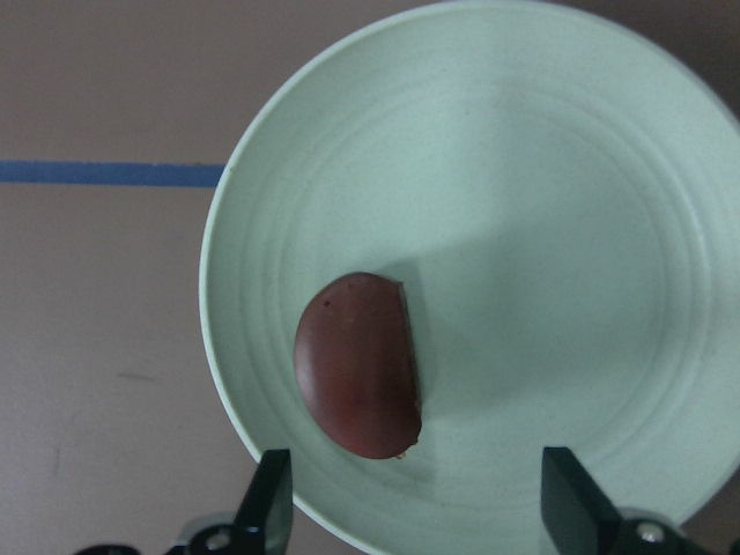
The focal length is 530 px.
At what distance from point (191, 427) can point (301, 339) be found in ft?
0.257

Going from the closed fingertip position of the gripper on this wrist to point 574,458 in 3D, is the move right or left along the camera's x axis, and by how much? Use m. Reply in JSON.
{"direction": "right", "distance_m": 0.041}

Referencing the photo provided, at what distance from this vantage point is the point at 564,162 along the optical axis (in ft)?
0.657

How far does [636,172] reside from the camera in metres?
0.195

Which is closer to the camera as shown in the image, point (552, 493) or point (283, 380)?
point (552, 493)

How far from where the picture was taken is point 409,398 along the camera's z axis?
0.563ft

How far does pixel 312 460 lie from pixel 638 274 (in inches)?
5.48

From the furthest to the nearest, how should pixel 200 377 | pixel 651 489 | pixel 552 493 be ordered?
pixel 200 377
pixel 651 489
pixel 552 493

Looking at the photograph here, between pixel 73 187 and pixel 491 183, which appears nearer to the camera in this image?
pixel 491 183

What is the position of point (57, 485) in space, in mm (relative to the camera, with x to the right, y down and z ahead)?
(-136, 89, 227)

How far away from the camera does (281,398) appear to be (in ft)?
0.673

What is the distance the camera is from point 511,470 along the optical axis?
0.201 metres

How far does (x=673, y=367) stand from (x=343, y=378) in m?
0.119

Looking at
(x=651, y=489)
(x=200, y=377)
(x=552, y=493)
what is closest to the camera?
(x=552, y=493)

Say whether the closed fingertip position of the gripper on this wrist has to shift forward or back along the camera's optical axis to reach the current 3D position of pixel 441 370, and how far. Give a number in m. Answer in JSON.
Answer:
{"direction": "forward", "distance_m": 0.045}

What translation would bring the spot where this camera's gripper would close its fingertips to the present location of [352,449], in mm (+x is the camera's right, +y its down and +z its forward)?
(-19, -2, 14)

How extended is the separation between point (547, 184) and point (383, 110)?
0.068 metres

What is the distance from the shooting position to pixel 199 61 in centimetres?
22.2

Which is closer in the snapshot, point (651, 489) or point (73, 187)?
point (651, 489)

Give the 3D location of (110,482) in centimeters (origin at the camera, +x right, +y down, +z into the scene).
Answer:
(-11.1, 8.7, 22.4)

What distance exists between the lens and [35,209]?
230 millimetres

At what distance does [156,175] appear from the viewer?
22.4cm

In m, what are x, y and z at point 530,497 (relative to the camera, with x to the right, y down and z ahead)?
(0.057, 0.081, 0.196)

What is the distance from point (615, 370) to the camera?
7.77 inches

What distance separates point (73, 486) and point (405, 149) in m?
0.198

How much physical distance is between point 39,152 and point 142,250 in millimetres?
64

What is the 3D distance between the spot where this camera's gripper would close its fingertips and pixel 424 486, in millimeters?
48
